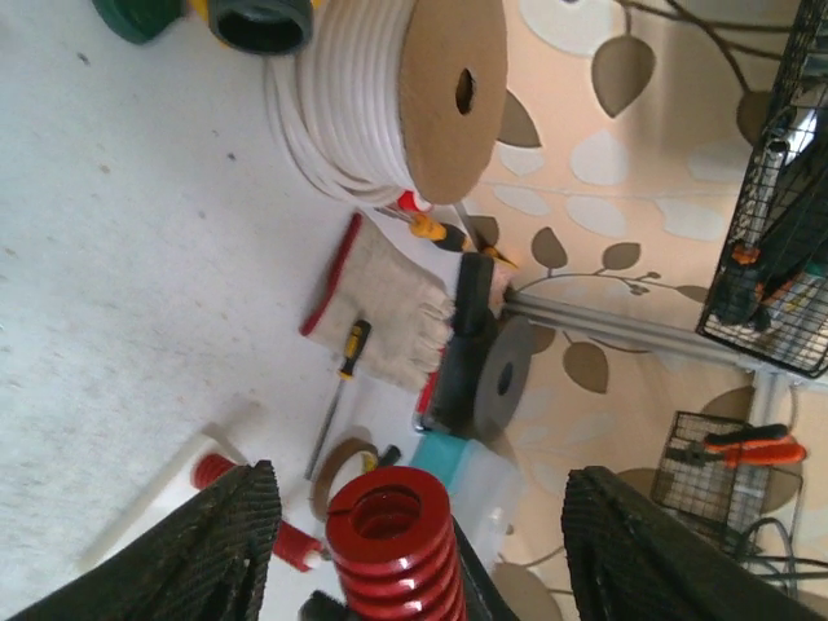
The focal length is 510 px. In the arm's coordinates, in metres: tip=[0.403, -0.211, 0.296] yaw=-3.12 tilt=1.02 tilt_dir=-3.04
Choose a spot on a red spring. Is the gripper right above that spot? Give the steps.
Red spring: pixel (390, 529)
Where the gripper would land: left of the picture
Gap right in the picture ~ 0.020 m
Gap up in the picture ~ -0.038 m
Picture right, in the arm's axes = (cos(yaw), sin(yaw)) = (cos(-3.12), sin(-3.12)) = (-1.000, -0.022)
Picture up, in the arm's axes = (-sin(yaw), cos(yaw)) = (0.022, -1.000)
Move = gap right * picture right + gap up * picture up = 0.020 * (-1.000, -0.022) + (-0.038) * (0.022, -1.000) = (-0.021, 0.038) m
New position = tip + move = (0.403, -0.211) + (-0.021, 0.038) = (0.382, -0.173) m
Length of the move = sqrt((-0.021)**2 + 0.038**2) = 0.043 m
Lined up (within 0.02 m)? 0.043 >= 0.02, so no
